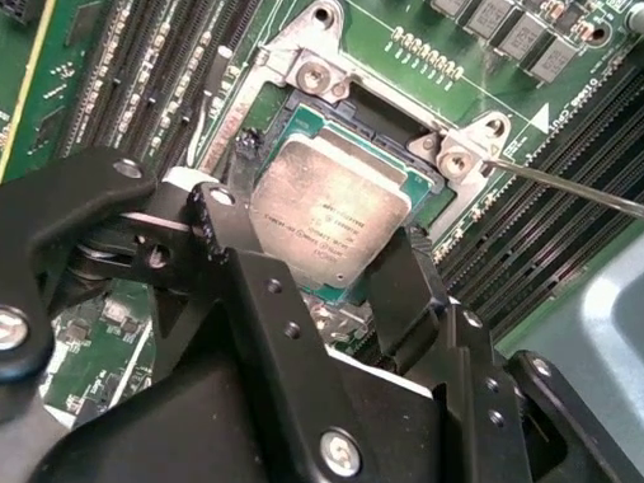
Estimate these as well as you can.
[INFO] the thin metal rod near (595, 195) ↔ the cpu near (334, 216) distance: 0.07 m
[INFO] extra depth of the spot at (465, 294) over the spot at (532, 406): 0.06 m
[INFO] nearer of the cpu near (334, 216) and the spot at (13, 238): The spot at (13, 238)
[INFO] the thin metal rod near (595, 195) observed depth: 0.11 m
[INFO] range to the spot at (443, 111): 0.14 m
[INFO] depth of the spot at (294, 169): 0.14 m
